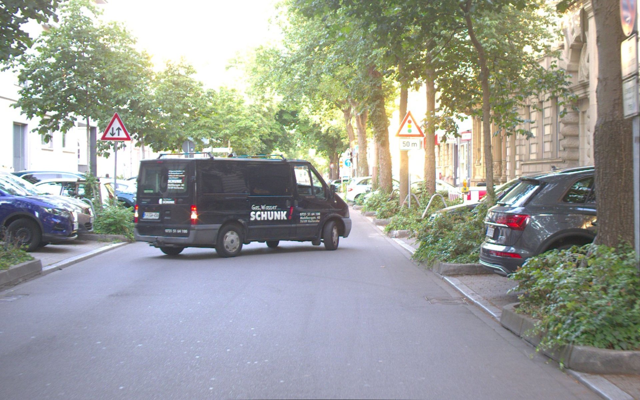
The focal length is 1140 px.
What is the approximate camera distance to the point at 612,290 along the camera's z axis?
9654 mm

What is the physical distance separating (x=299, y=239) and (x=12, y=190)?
587 centimetres

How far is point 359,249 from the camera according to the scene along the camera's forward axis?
81.7 feet

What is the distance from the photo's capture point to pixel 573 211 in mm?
13439

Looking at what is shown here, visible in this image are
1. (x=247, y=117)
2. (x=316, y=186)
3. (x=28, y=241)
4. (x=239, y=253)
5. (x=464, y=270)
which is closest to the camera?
(x=464, y=270)

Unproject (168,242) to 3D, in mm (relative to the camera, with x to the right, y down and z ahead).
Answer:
(-2939, 898, 22408)

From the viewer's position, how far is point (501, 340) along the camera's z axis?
11297 millimetres

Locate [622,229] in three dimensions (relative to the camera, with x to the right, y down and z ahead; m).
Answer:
(2.96, 0.32, 11.08)

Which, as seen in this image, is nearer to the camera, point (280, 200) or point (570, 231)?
point (570, 231)

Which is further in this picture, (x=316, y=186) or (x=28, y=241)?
(x=316, y=186)

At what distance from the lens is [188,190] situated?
22342 mm

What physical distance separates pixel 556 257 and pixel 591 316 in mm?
2153

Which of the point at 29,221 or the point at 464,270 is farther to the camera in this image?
the point at 29,221

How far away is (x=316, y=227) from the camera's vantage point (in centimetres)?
2384

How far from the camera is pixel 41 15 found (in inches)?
633

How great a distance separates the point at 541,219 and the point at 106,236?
53.2ft

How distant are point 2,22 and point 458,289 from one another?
7410 millimetres

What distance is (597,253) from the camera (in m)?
11.4

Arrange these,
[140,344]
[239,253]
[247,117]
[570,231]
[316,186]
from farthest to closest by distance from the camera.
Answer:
[247,117], [316,186], [239,253], [570,231], [140,344]

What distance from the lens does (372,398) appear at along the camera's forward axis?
816 cm

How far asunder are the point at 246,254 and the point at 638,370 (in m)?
14.3

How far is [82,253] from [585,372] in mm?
15789

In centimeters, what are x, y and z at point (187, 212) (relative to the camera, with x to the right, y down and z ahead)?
(-252, 32, 2199)
